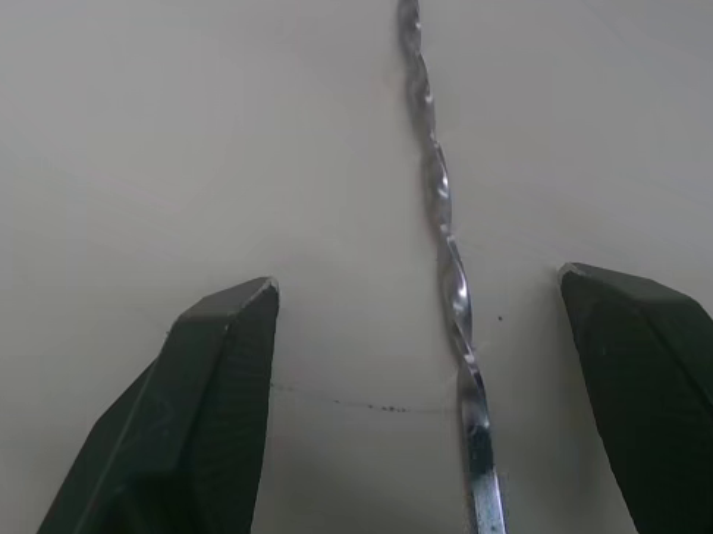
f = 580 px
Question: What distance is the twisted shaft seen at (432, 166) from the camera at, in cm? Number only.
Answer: 10.5

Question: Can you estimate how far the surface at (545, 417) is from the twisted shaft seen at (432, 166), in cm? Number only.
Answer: 4.7

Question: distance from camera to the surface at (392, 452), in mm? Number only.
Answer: 92

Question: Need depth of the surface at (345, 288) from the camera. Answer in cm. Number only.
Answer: 10.0

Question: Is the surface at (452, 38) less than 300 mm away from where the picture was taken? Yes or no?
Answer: yes

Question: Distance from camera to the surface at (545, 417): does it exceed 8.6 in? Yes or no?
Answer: no

